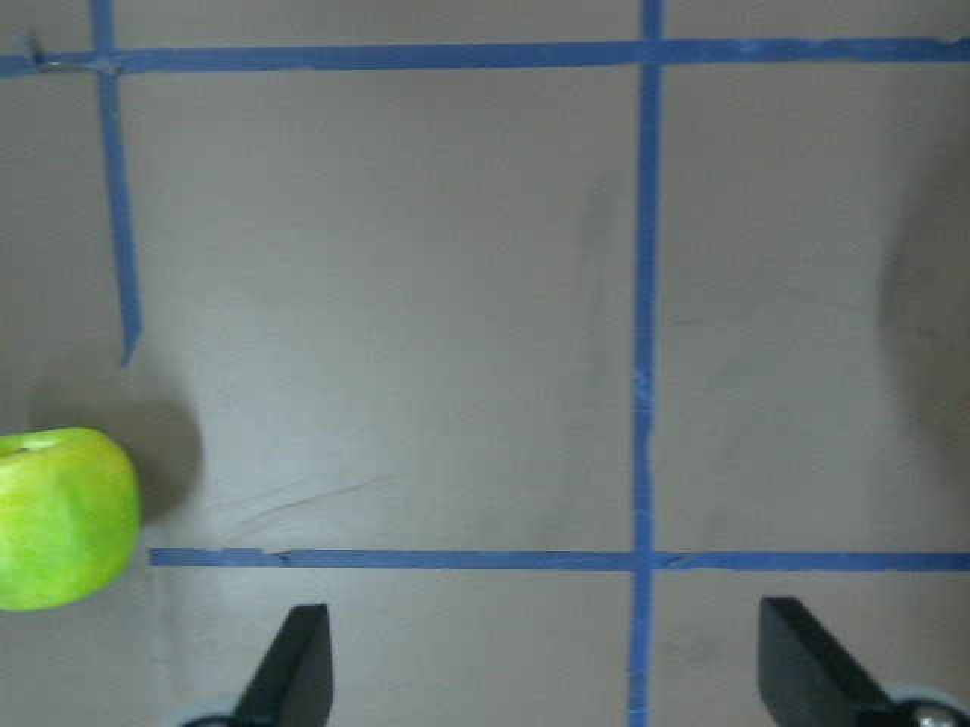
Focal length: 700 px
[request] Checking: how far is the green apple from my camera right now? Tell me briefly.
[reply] Roughly 30.4 centimeters.
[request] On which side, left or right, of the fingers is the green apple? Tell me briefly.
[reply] Left, I think.
